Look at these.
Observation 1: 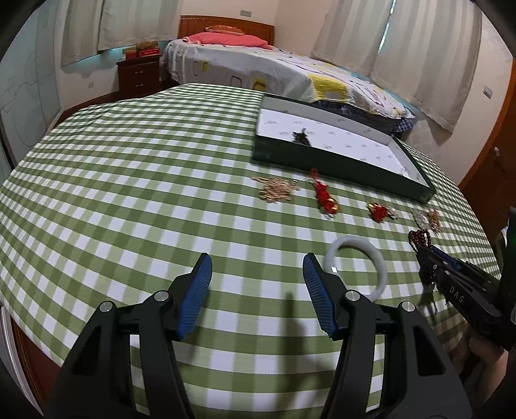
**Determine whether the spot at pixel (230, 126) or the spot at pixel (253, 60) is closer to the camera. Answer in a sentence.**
Between the spot at pixel (253, 60) and the spot at pixel (230, 126), the nearer to the camera turns out to be the spot at pixel (230, 126).

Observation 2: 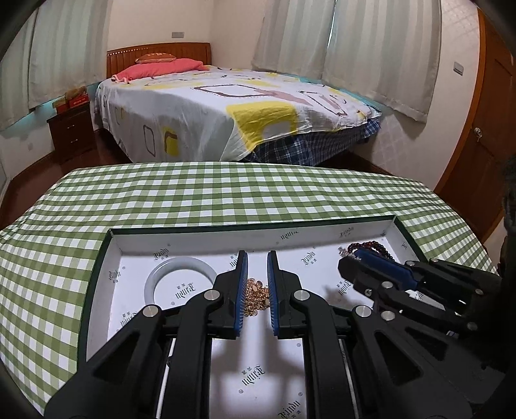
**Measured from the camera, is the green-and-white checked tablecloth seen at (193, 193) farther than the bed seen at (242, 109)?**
no

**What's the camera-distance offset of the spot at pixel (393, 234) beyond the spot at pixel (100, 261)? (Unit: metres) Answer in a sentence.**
Compared with the spot at pixel (100, 261), the spot at pixel (393, 234) is farther from the lens by 0.087 metres.

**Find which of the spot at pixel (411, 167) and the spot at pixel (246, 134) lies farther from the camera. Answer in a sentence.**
Between the spot at pixel (411, 167) and the spot at pixel (246, 134), the one lying at greater depth is the spot at pixel (411, 167).

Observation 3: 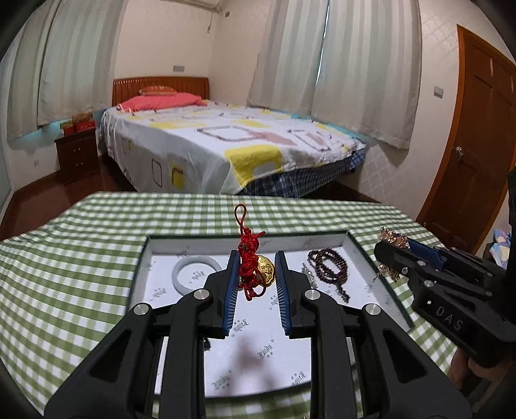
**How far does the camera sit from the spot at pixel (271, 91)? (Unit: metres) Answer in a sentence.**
Relative to the camera, the spot at pixel (271, 91) sits at a depth of 1.766 metres.

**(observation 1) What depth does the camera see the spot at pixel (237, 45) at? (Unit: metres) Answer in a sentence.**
The camera sees the spot at pixel (237, 45) at a depth of 1.505 metres.

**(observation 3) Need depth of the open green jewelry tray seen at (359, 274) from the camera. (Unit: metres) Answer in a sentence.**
The distance from the camera to the open green jewelry tray seen at (359, 274) comes out to 0.281 metres.

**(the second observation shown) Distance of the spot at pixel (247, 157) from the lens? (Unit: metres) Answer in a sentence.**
The camera sees the spot at pixel (247, 157) at a depth of 0.386 metres.

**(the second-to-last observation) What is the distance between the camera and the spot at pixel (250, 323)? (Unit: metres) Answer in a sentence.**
Relative to the camera, the spot at pixel (250, 323) sits at a depth of 0.140 metres.

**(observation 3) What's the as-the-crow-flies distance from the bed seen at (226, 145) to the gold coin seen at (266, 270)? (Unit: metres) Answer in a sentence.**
In the real scene, the bed seen at (226, 145) and the gold coin seen at (266, 270) are separated by 0.488 metres, point to point.

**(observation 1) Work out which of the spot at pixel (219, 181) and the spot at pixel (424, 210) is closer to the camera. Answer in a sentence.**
Of the spot at pixel (424, 210) and the spot at pixel (219, 181), the one nearer the lens is the spot at pixel (219, 181).

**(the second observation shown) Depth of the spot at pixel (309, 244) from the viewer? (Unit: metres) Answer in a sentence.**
From where the picture was taken, the spot at pixel (309, 244) is about 0.204 metres away.

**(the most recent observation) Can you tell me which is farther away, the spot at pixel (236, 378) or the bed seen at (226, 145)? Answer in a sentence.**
Comparing the bed seen at (226, 145) and the spot at pixel (236, 378), the more distant object is the bed seen at (226, 145).

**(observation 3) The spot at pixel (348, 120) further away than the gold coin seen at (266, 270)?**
yes

